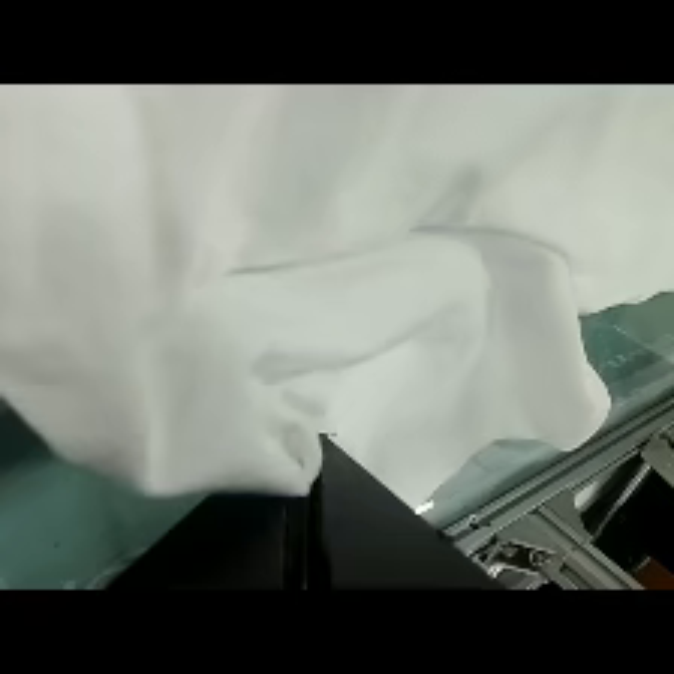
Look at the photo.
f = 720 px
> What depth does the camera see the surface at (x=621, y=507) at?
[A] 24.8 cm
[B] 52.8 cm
B
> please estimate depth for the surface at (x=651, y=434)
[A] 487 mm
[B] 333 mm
A
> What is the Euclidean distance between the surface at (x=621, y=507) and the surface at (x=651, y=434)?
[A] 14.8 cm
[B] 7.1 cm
B
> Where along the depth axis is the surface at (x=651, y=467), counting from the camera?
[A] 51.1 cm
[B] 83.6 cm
A
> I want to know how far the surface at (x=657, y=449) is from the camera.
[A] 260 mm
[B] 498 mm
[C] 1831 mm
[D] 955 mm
B
